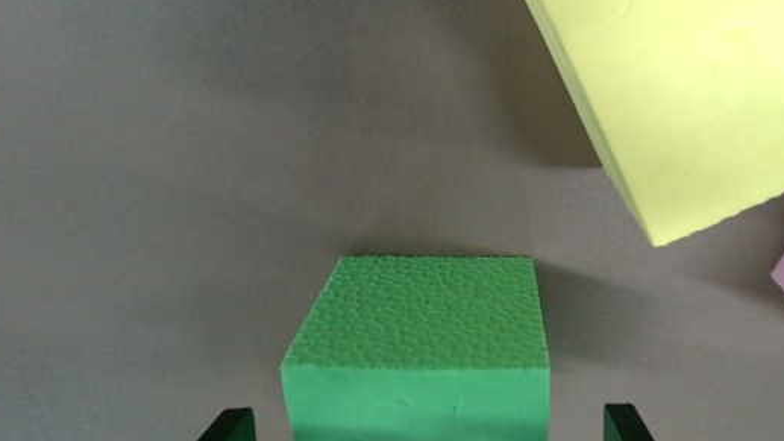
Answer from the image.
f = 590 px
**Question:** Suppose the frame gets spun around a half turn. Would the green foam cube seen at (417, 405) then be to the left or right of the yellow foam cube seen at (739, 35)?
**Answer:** Right.

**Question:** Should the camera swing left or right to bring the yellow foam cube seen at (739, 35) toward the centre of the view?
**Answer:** Right.

